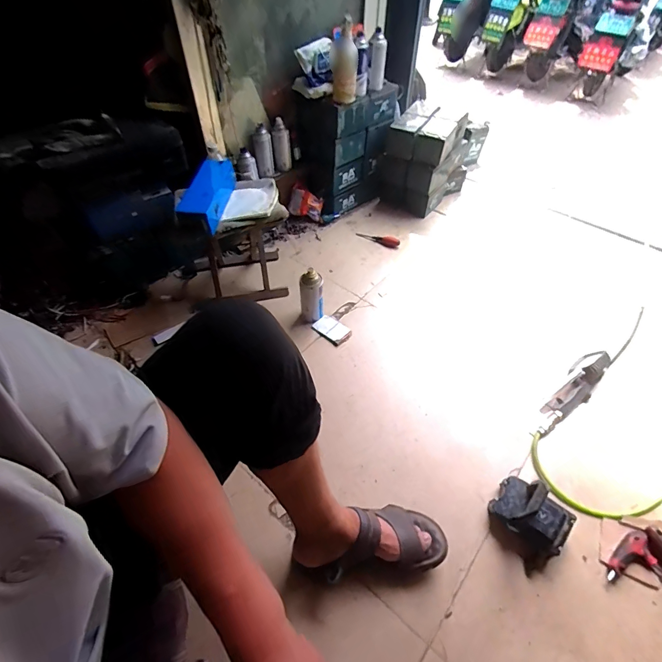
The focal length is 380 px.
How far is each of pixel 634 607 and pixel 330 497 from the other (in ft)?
2.033

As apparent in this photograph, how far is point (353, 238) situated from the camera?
143.2cm

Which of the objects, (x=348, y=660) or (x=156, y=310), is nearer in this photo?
(x=348, y=660)

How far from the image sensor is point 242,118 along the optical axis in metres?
1.242

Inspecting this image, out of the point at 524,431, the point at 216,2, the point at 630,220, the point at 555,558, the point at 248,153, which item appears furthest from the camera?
the point at 630,220

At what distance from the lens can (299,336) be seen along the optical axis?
111.3 cm

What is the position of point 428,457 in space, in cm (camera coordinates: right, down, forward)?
(22.5, 29.1, 88.2)

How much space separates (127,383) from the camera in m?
0.315

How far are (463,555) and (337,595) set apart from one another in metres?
0.256

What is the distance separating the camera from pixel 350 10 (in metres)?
1.417

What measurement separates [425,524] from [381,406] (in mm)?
286

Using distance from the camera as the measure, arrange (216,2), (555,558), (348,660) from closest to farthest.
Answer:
(348,660) < (555,558) < (216,2)

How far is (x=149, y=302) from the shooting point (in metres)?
1.182

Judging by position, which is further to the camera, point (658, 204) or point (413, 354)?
point (658, 204)

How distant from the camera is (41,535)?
0.213m

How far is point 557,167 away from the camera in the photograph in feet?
6.642

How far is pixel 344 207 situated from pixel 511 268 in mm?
662

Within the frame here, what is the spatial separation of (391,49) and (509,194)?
2.616 feet

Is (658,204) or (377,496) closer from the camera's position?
(377,496)

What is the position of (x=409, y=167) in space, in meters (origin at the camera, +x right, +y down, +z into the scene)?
(0.297, -0.621, 1.455)

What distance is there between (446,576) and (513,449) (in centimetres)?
32.7

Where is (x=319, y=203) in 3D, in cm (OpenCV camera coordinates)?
(-4.3, -48.1, 145.0)

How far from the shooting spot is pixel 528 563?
0.745m
